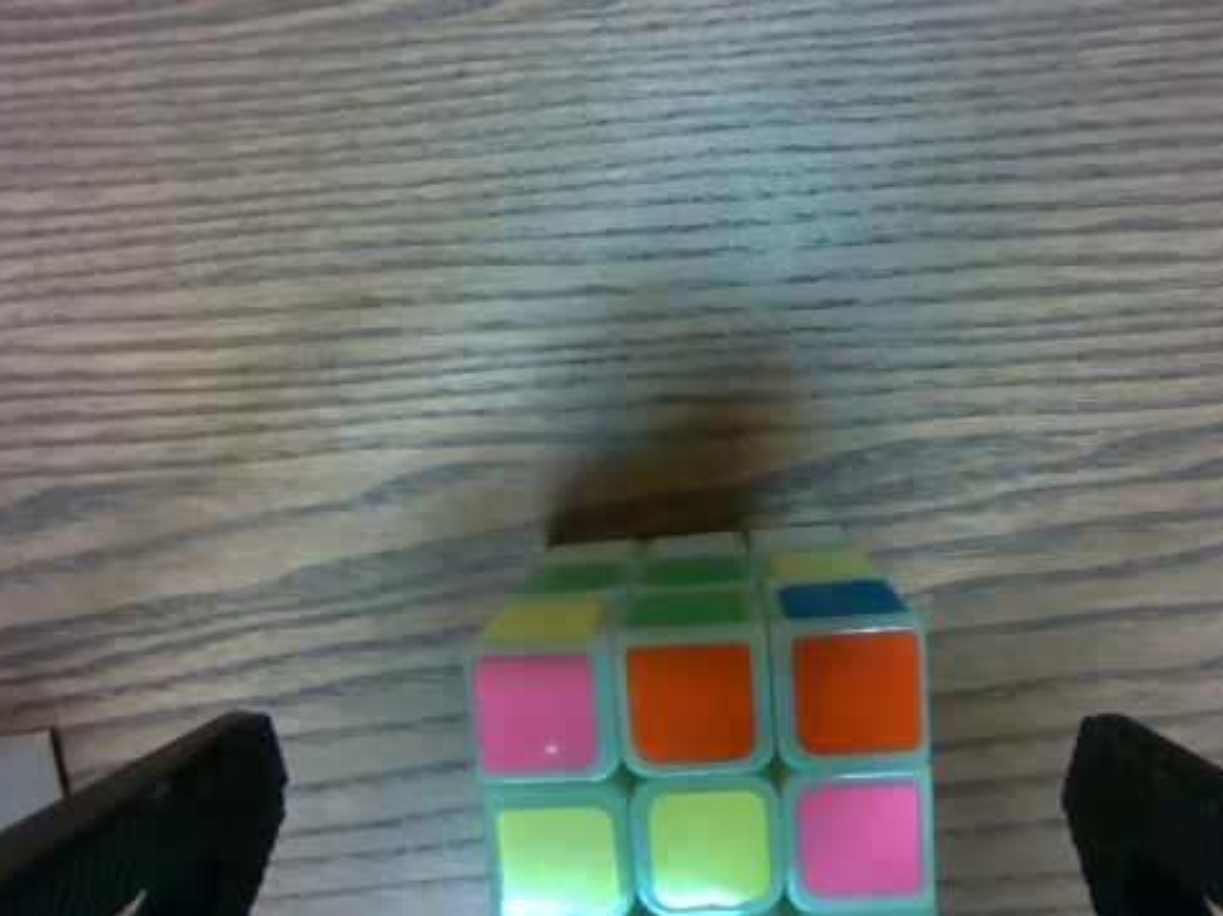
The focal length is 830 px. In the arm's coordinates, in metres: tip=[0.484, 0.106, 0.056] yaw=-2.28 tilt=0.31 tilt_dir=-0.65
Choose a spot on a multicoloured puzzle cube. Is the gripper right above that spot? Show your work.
Multicoloured puzzle cube: pixel (699, 676)
Going straight down, the gripper lands at: (660, 741)
Gap right in the picture ≈ 0.005 m
Gap up in the picture ≈ 0.008 m
Picture right, in the arm's axes = (cos(yaw), sin(yaw)) = (cos(-2.28), sin(-2.28)) = (-0.651, -0.759)
Picture up, in the arm's axes = (-sin(yaw), cos(yaw)) = (0.759, -0.651)
Move = gap right × picture right + gap up × picture up = 0.005 × (-0.651, -0.759) + 0.008 × (0.759, -0.651) = (0.003, -0.009) m
Goal = tip + move = (0.484, 0.106) + (0.003, -0.009) = (0.487, 0.097) m
Length of the move = √(0.003² + (-0.009)²) = 0.009 m
Lined up (within 0.02 m)? 0.009 < 0.02, so yes
